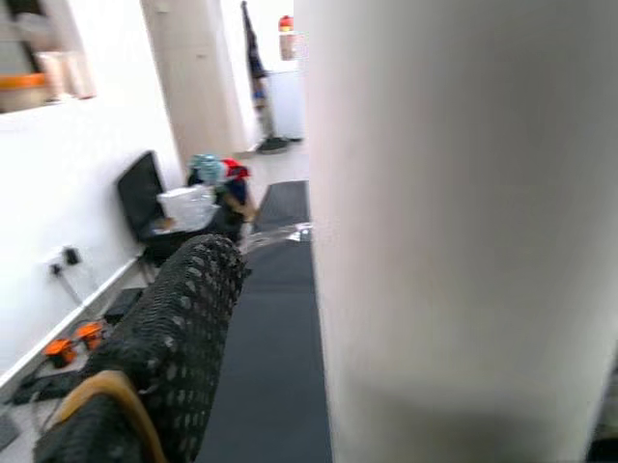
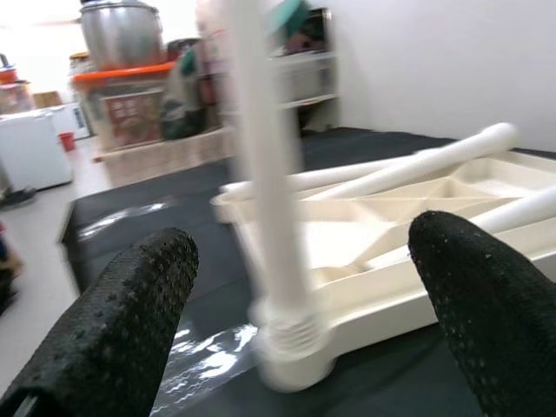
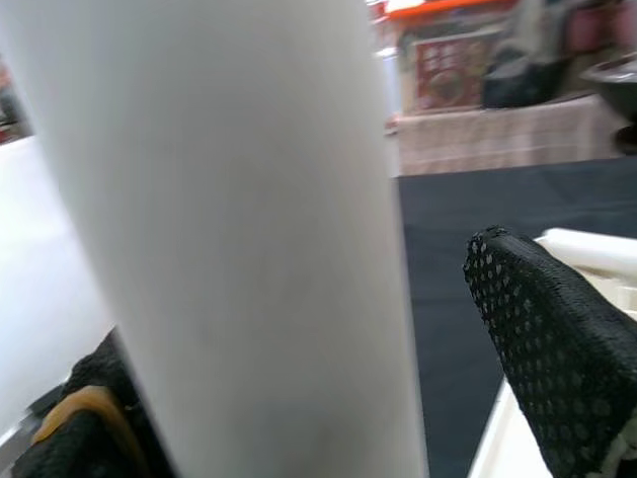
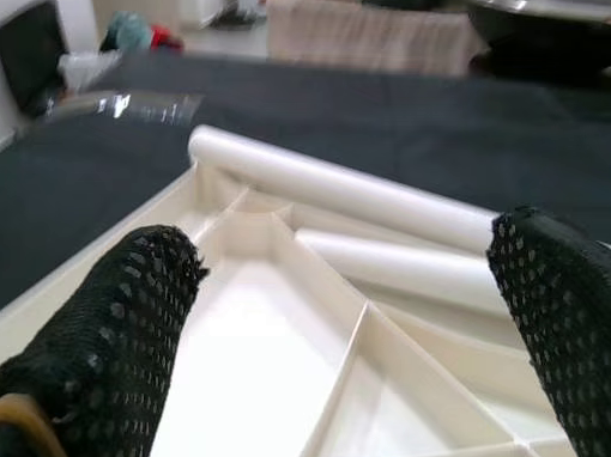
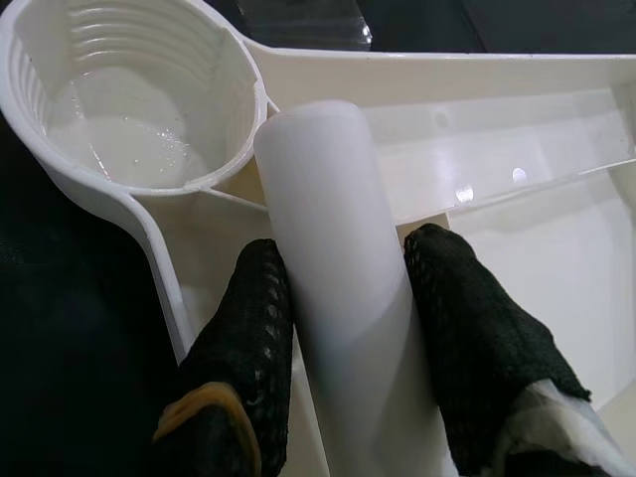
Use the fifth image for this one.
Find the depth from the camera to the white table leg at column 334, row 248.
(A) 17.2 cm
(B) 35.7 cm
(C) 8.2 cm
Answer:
C
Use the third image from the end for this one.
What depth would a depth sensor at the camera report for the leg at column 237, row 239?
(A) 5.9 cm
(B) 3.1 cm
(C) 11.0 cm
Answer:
A
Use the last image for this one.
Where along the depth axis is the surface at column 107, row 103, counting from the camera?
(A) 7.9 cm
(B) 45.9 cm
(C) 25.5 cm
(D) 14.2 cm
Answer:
D
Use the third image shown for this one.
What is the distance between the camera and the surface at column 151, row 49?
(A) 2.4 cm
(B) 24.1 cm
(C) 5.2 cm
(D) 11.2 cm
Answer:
C
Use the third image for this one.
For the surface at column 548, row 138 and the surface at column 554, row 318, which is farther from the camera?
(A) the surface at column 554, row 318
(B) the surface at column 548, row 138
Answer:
B
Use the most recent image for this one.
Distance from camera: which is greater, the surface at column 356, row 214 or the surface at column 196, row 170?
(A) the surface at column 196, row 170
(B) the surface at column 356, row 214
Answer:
A
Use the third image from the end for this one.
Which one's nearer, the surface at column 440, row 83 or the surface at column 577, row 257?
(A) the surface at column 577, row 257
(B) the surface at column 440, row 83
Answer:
A
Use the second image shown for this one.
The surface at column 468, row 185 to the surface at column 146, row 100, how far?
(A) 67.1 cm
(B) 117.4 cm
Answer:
B
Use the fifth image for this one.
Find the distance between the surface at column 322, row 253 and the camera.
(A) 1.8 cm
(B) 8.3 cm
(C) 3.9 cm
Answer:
B
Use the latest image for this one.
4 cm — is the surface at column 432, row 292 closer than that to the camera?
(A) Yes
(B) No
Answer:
B
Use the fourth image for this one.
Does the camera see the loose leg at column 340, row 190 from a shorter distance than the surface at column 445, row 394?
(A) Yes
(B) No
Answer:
B
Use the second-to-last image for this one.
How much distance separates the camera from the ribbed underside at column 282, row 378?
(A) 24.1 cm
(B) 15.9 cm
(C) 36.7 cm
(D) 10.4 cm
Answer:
A
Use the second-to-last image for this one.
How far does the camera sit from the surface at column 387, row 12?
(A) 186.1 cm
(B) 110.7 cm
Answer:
B
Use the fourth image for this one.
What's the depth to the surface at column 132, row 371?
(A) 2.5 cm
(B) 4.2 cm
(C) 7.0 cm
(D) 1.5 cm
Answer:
C
